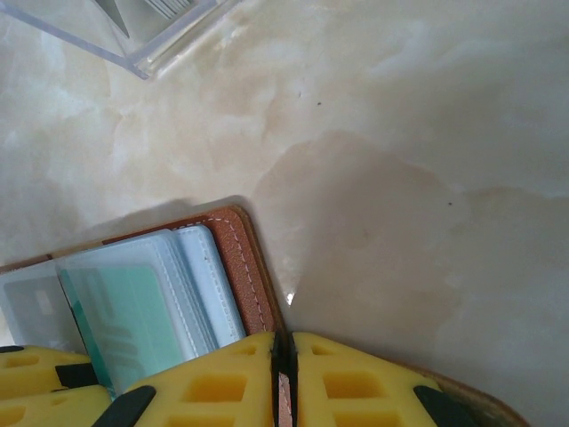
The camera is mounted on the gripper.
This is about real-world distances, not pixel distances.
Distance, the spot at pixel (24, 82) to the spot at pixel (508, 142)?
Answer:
Approximately 152 millimeters.
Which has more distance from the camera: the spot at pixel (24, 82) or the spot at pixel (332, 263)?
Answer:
The spot at pixel (24, 82).
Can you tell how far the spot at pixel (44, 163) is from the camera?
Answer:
Approximately 132 millimeters.
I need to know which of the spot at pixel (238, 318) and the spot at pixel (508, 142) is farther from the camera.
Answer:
The spot at pixel (238, 318).
